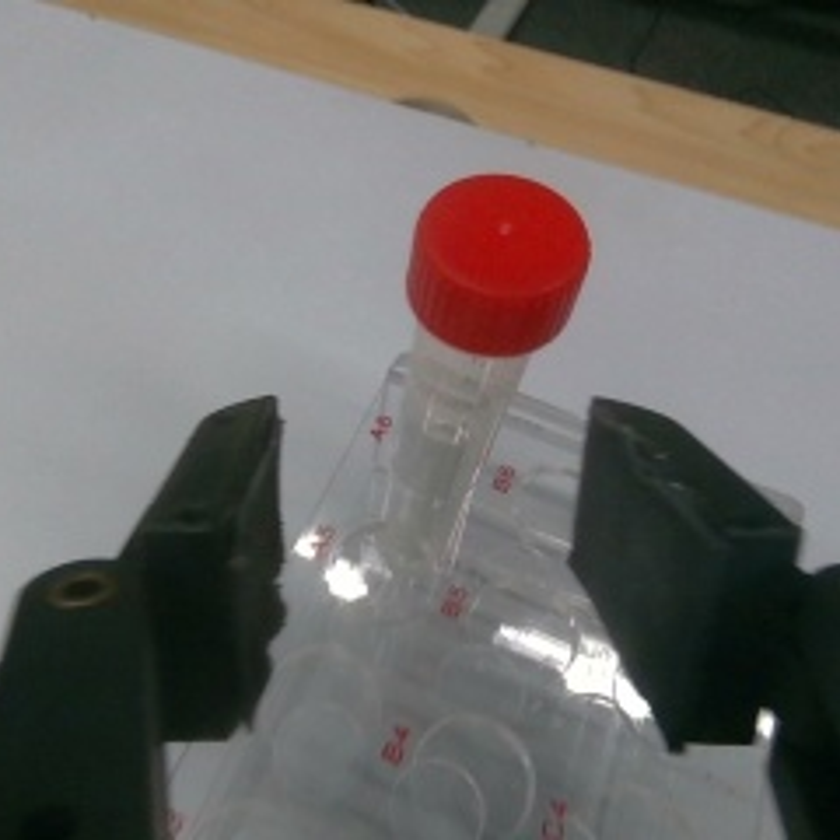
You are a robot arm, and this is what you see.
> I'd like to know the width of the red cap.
0.7 inches
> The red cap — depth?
3.4 inches
